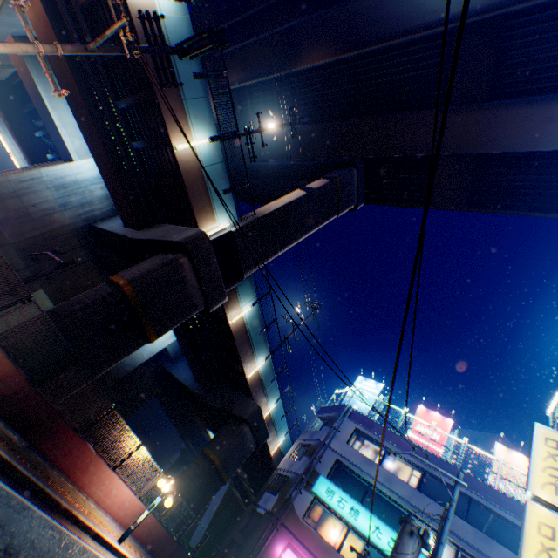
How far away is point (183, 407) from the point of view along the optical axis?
137 ft

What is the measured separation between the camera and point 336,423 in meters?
23.4

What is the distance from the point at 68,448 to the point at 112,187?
12115mm

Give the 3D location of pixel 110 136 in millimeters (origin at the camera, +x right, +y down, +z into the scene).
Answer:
(-7993, -6754, 13219)

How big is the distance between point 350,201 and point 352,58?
33.5 feet

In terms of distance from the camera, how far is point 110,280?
38.9 feet

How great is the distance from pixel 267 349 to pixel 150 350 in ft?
33.7

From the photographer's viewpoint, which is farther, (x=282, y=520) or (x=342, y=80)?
(x=342, y=80)

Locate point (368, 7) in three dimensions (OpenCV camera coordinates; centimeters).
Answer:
(555, -1687, 1733)

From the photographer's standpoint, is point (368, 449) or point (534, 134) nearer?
point (534, 134)

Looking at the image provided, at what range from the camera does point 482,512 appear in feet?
59.0

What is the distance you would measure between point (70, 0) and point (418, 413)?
34.3 m

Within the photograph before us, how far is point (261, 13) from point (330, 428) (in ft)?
109

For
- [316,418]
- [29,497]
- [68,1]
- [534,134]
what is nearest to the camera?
[29,497]

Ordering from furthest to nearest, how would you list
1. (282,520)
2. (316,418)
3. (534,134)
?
(316,418)
(282,520)
(534,134)

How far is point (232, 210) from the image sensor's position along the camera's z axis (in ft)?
50.4

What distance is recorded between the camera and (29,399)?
8336 millimetres

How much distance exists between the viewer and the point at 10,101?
21734mm

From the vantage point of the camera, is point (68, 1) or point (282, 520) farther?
point (282, 520)

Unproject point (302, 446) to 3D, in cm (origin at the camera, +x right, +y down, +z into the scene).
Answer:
(206, 1497, 2489)

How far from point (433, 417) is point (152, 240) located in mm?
26784

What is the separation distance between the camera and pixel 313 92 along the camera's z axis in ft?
77.6

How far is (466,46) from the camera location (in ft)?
53.5
